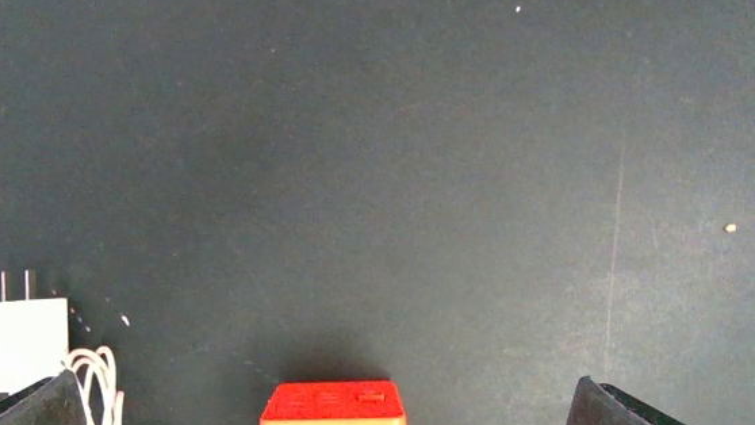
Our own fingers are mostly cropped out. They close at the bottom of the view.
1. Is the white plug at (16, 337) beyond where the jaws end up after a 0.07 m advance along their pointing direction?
yes
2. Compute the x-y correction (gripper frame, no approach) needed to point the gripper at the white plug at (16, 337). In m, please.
Move 0.147 m to the left and 0.083 m down.
